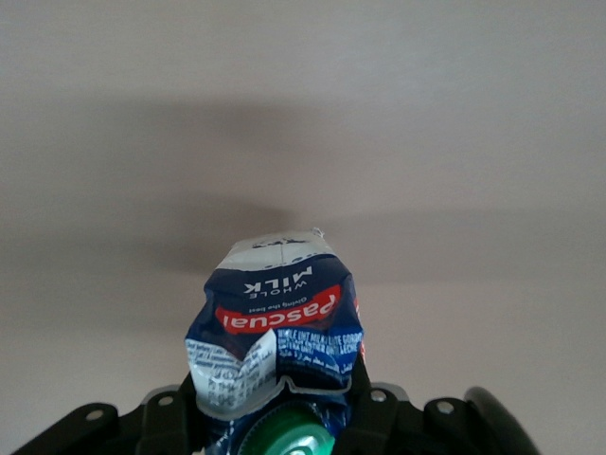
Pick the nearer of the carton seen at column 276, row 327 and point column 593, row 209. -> The carton seen at column 276, row 327.
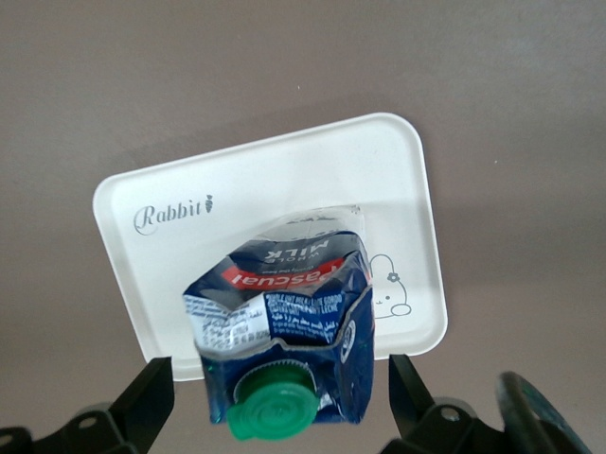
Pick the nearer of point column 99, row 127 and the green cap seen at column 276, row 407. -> The green cap seen at column 276, row 407.
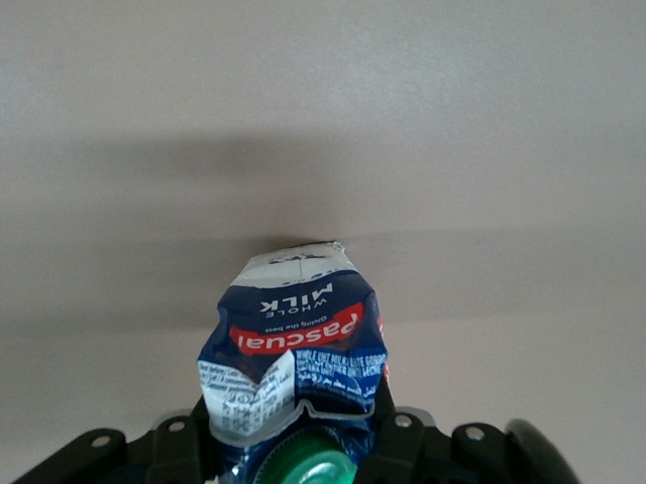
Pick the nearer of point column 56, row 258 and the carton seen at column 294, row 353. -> The carton seen at column 294, row 353.
